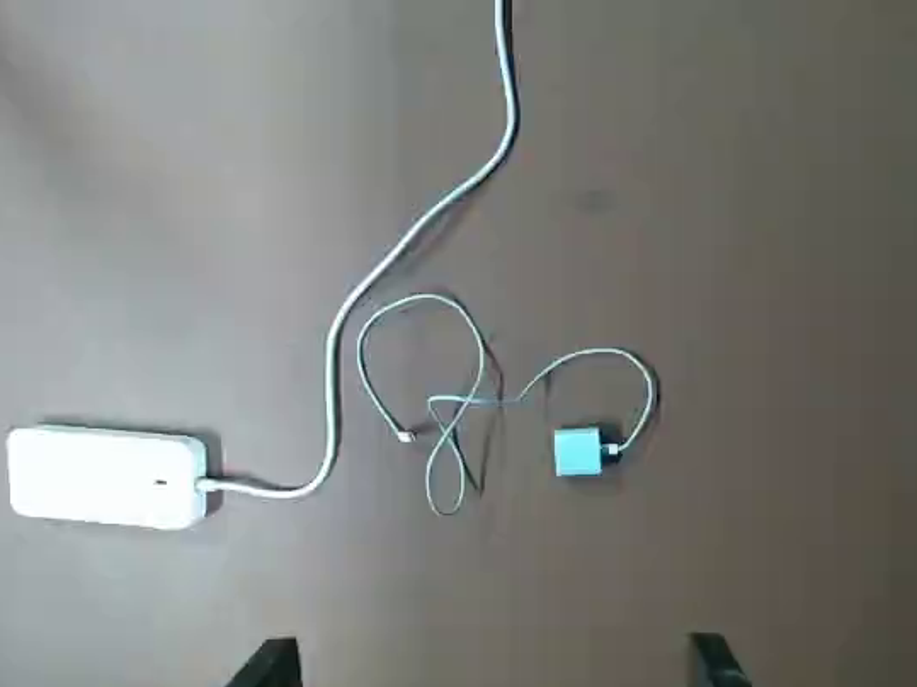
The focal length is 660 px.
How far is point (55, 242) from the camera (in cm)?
62.6
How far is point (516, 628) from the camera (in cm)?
66.8
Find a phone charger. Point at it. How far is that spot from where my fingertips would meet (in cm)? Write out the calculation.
Where the fingertips would meet: at (500, 641), depth: about 15.6 cm
Phone charger: at (70, 475), depth: about 63.2 cm
Forward = object depth - fingertip depth = 63.2 - 15.6 = 47.6 cm
Right of the fingertips: about -44.2 cm
Down from the fingertips: about 0.8 cm
Straight-line distance = sqrt(forward^2 + right^2 + down^2) = sqrt(47.6^2 + (-44.2)^2 + 0.8^2) = 65.0 cm
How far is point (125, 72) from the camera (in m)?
0.599
